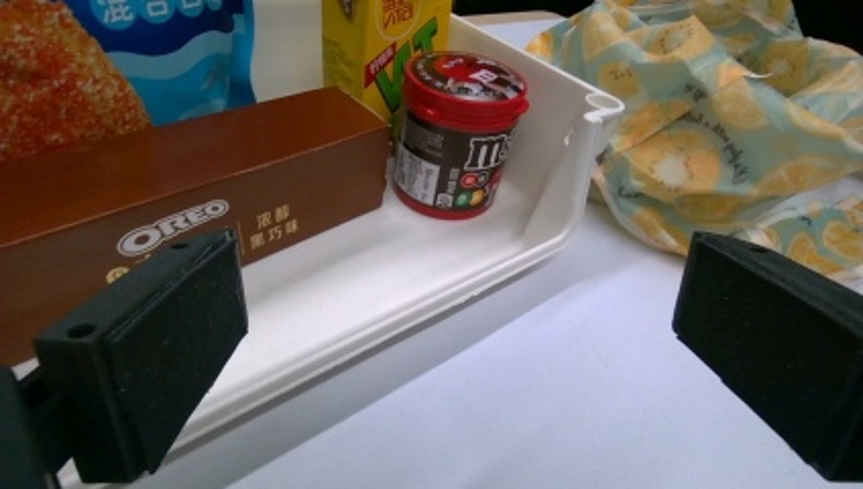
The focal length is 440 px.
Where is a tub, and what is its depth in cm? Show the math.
Position in the image: (458, 137)
Opposite edges: (448, 218), (471, 54)
Size in pixels = sqrt((471 - 448)^2 + (218 - 54)^2) = 166 px
Real size ≈ 9.0 cm
Depth = focal length * real size / size in pixels = 440 * 9.0 / 166 = 23.9 cm
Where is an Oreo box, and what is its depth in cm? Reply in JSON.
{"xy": [174, 184], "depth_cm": 17.0}
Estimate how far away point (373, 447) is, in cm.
16.0
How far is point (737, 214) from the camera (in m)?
0.242
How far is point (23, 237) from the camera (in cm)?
14.3
